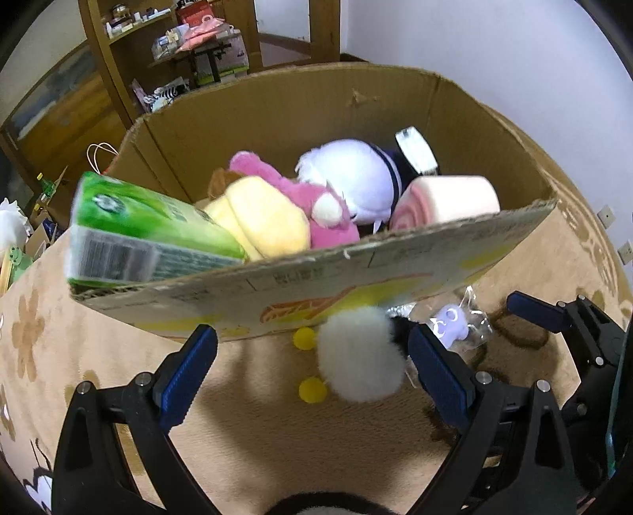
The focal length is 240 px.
Operator: Nearer to camera: the spot at (x=230, y=218), or the green tissue pack? (Use skip if it's out of view.)
Robot: the green tissue pack
Operator: Depth reading at the cardboard box seen at (x=356, y=273)? (Use skip if it's out of view.)
Robot: 9 cm
Operator: Point to a white fluffy toy. (Use skip if it's out of view.)
Robot: (x=358, y=353)
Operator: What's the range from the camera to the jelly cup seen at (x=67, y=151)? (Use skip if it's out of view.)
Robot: skip
Operator: Give a pixel on a pink roll, and its distance along the optical axis in cm. (Use skip if it's out of view.)
Robot: (x=447, y=198), 11 cm
